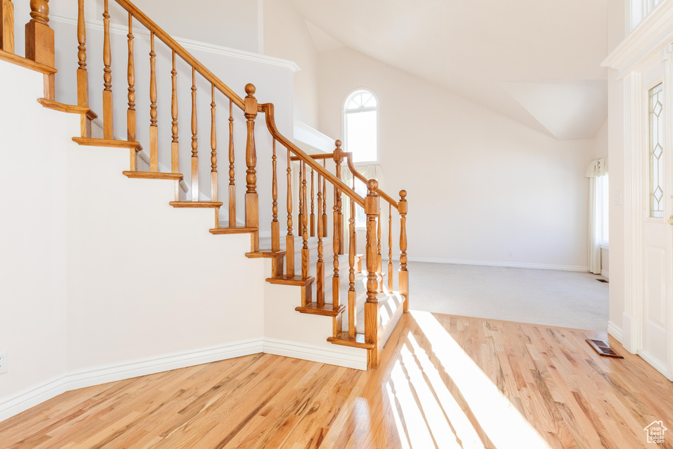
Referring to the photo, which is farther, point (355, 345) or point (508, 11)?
point (508, 11)

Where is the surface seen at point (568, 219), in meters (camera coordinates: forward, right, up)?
(6.14, 4.29, 0.09)

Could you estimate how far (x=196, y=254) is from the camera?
2.22 meters

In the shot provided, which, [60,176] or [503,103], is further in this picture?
[503,103]

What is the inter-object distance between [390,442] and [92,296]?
1837 mm

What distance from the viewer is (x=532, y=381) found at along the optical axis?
2.02m

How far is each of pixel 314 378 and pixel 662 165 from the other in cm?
264

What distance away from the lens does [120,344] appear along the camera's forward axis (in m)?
2.04

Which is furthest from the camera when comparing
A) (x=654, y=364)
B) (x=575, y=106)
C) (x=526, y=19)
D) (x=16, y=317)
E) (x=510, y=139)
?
(x=510, y=139)

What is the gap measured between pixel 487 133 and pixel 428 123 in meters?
1.18

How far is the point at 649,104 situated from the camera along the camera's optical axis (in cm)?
232

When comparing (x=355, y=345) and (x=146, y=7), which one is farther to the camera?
(x=146, y=7)

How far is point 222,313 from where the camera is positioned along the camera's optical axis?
2.30m

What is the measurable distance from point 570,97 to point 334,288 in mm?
4917

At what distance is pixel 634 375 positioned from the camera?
2078mm

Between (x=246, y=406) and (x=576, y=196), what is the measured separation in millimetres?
6688

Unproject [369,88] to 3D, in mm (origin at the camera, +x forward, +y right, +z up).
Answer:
(7484, 749, 3070)

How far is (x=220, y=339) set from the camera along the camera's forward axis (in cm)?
231

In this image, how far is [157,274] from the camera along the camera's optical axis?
211 centimetres

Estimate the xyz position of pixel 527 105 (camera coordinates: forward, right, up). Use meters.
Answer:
(5.38, 3.10, 1.93)

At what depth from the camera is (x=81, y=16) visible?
1.94 meters

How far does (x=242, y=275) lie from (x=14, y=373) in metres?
1.24

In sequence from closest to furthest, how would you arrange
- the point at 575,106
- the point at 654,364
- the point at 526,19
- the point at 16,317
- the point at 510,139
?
the point at 16,317, the point at 654,364, the point at 526,19, the point at 575,106, the point at 510,139
